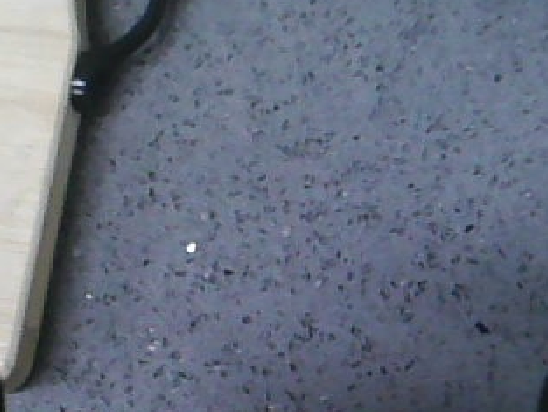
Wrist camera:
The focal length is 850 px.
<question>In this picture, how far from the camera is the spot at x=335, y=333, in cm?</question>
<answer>23.7 cm</answer>
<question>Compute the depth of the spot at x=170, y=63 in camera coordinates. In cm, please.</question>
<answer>26.0 cm</answer>
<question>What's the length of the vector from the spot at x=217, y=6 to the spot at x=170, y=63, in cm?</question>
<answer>2.4 cm</answer>
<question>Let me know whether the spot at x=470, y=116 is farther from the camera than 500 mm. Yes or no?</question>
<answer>no</answer>
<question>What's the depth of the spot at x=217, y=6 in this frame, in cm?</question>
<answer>26.4 cm</answer>
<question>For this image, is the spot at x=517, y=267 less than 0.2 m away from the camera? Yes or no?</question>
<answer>no</answer>
